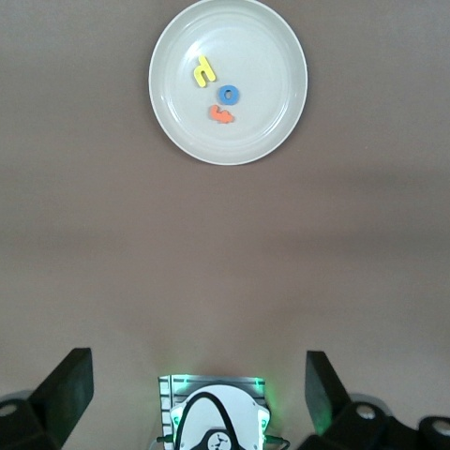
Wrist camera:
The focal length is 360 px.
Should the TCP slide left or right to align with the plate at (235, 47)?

right

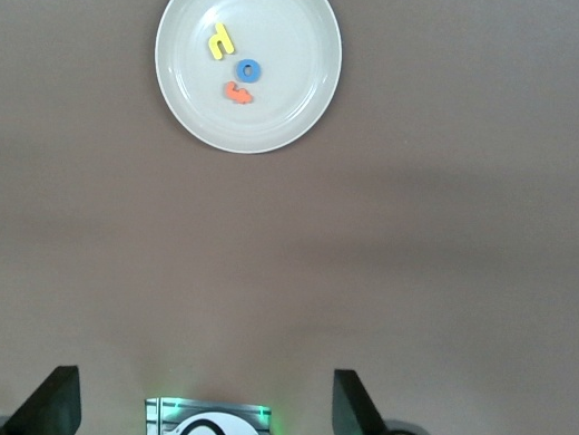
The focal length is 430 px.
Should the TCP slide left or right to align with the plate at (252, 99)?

right

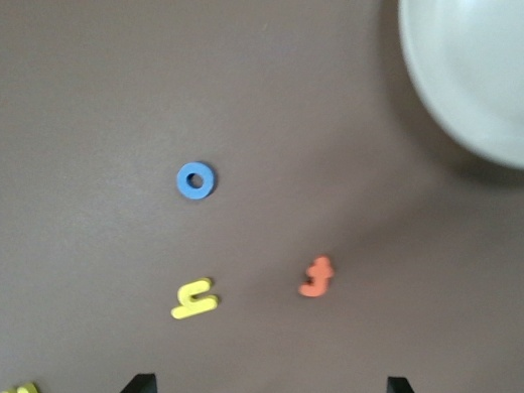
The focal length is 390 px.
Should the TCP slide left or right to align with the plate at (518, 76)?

right

